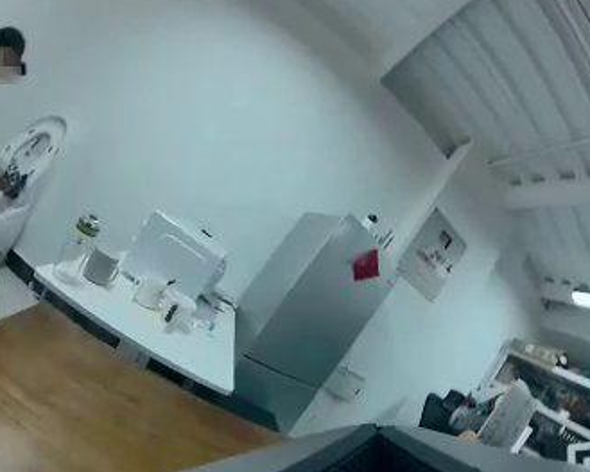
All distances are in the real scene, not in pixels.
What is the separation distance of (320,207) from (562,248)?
252.3 cm

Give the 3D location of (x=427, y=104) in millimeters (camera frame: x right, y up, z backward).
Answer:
(1088, 1213, -2179)

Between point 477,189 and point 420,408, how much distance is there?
6.774 ft

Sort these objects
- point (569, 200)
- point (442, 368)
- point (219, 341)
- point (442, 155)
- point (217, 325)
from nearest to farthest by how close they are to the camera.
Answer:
1. point (219, 341)
2. point (217, 325)
3. point (569, 200)
4. point (442, 368)
5. point (442, 155)

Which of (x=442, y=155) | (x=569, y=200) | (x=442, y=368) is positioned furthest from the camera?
(x=442, y=155)

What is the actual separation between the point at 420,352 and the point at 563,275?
219.6 cm

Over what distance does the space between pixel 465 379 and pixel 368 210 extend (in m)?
1.926

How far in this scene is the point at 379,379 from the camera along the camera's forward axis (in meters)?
1.808

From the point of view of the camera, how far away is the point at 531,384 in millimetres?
1987

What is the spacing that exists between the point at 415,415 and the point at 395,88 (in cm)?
288.4

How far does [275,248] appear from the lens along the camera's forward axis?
1860 mm

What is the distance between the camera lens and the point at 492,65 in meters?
1.402

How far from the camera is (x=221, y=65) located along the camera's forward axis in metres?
1.866

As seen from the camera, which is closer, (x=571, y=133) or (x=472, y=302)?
(x=571, y=133)

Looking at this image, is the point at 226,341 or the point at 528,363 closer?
the point at 226,341

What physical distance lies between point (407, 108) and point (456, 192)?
0.827 m

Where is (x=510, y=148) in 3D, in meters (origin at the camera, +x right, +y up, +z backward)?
(1.685, 0.829, -1.799)

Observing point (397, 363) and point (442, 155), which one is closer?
point (397, 363)

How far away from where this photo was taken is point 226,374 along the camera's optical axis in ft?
2.469

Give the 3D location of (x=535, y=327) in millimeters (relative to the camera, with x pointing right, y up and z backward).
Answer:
(2937, -1021, -2360)

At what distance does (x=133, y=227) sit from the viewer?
1.739 metres

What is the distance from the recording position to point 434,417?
1.551 m

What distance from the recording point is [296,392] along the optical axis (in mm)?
1329
